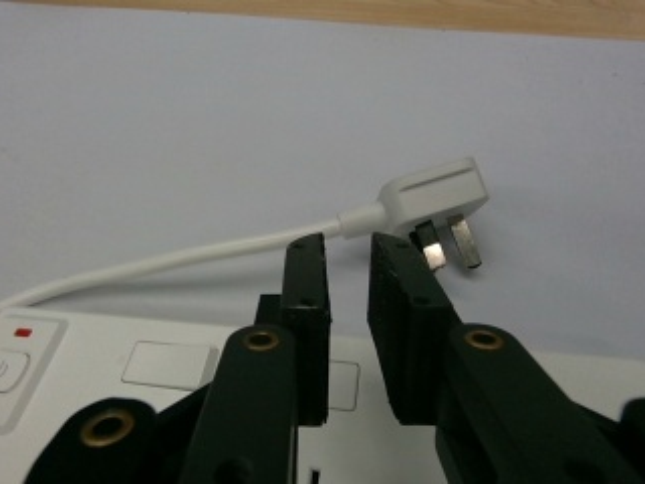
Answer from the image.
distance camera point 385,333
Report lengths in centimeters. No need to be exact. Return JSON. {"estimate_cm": 9}
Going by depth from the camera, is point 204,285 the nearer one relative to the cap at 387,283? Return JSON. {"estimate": null}
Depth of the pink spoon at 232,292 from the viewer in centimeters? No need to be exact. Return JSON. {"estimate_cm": null}
